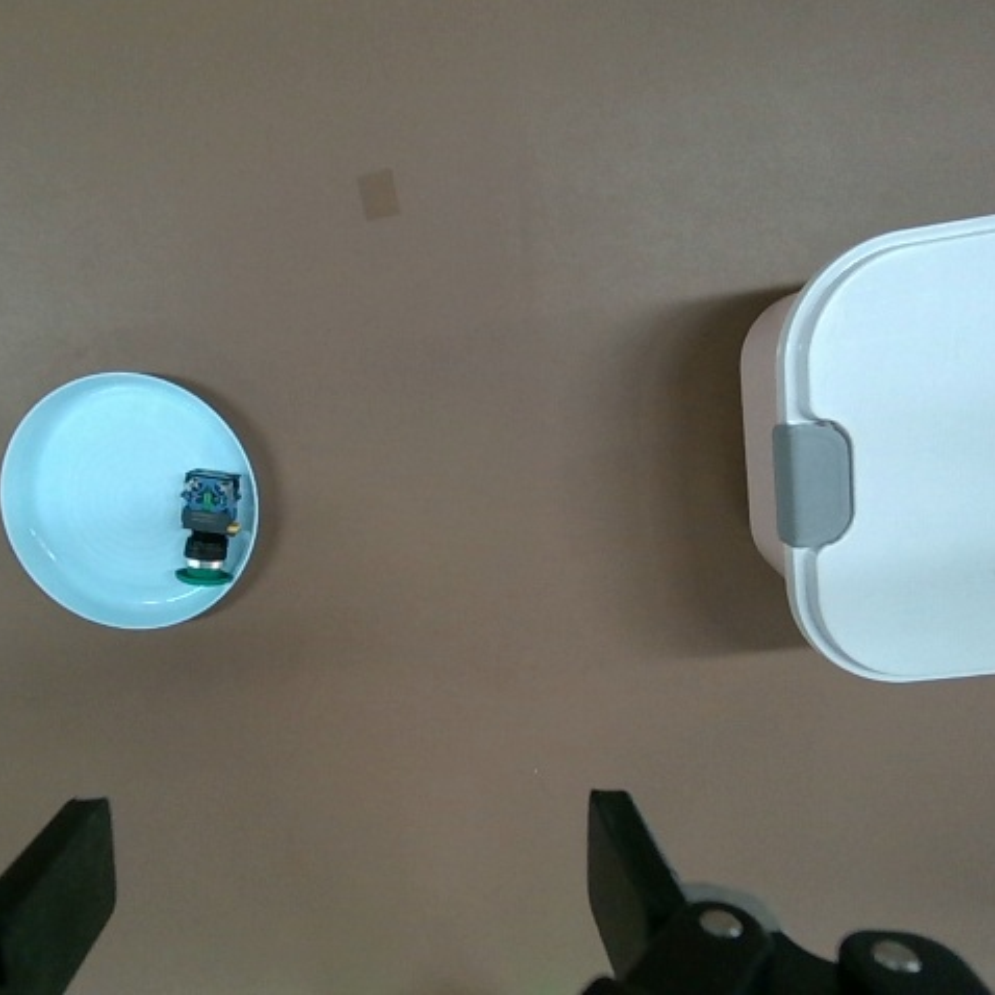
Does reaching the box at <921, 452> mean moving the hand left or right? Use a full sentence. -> With respect to the fingers, the box at <921, 452> is located on the right.
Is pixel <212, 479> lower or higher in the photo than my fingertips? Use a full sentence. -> Pixel <212, 479> is higher in the photo.
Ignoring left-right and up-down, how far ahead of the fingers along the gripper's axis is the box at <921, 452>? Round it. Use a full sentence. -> The approach depth from the fingertips to the box at <921, 452> is about 25 cm.
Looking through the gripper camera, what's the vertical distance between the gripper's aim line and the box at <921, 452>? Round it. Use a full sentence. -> The TCP, moving up or down in the tool frame to center on the box at <921, 452>, needs to go 7 cm up.
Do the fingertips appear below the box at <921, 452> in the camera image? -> Yes.
